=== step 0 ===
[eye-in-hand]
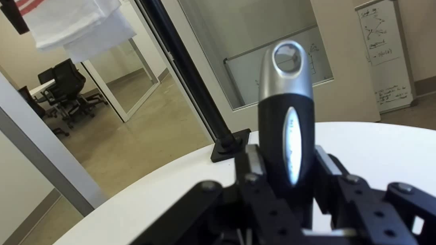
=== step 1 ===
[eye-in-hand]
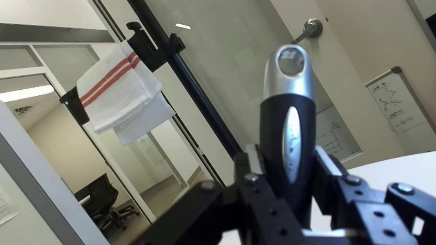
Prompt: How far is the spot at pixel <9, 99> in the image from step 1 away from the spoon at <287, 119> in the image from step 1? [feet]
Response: It comes to 10.6 ft.

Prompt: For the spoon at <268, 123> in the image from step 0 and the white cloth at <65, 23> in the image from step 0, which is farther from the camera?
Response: The white cloth is farther.

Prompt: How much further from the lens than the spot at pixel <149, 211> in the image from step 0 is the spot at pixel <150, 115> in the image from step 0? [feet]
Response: Approximately 9.5 ft.

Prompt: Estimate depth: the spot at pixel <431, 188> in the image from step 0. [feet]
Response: It's about 1.1 ft away.

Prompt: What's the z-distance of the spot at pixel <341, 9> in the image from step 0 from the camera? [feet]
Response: 4.5 ft, roughly.

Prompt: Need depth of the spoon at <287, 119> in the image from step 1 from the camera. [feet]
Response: It's roughly 0.5 ft from the lens.

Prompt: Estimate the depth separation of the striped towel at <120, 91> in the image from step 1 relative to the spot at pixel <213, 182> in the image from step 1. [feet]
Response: Approximately 1.5 ft.

